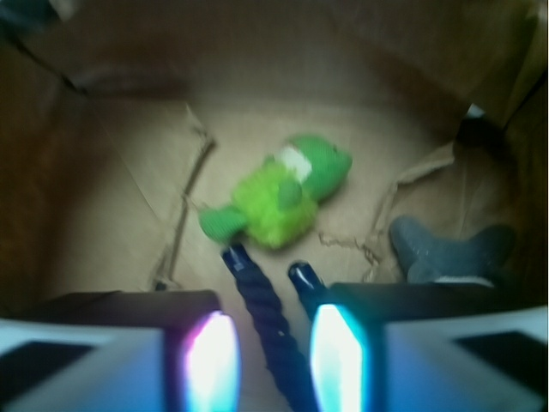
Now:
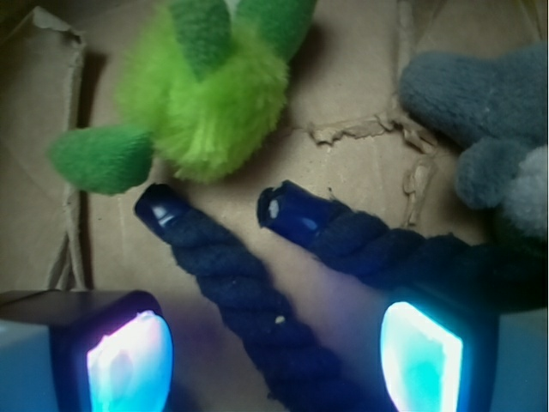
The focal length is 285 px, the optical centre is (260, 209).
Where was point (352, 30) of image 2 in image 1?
[358, 187]
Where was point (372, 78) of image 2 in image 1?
[360, 217]
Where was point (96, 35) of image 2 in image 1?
[211, 126]
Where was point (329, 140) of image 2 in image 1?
[328, 242]
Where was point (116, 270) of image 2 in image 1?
[188, 274]
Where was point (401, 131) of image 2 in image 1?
[365, 250]
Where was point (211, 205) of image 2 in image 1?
[255, 255]
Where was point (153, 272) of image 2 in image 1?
[211, 282]
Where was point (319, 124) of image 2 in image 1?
[325, 232]
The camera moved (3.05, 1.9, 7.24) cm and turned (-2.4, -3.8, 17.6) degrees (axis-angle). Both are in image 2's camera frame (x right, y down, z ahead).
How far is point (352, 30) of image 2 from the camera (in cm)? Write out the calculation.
Same point in image 1: (358, 187)
Lens distortion: too large to triangulate
Estimated depth ≈ 8.7 cm
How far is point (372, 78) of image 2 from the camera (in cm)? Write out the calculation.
Same point in image 1: (360, 217)
Lens distortion: small
With the camera's turn undone = (360, 217) rotated by (2.4, 3.8, -17.6) degrees = (378, 171)
Shift in y = 171 − 78 = 93 px
Pixels from centre = 171 − 209 = -38 px
Depth = (focal length × move down − pixels from centre × move ahead) / shift = (285 × 1.9 − (-38) × 7.24) / 93 = (541.5 − (-275.12)) / 93 = 816.62 / 93 = 8.8 cm
